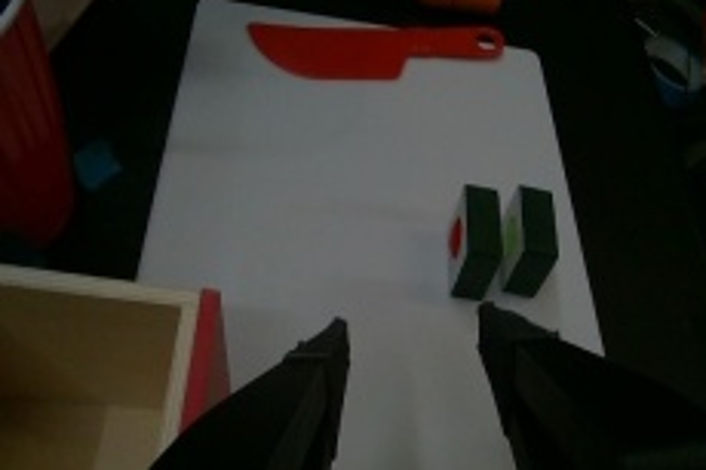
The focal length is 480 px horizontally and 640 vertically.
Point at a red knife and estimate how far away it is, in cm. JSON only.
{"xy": [326, 53], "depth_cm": 33.0}
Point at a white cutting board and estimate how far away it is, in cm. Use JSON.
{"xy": [308, 204], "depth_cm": 27.9}
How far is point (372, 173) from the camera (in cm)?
29.7
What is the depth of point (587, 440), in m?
0.082
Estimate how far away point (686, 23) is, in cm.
73.9
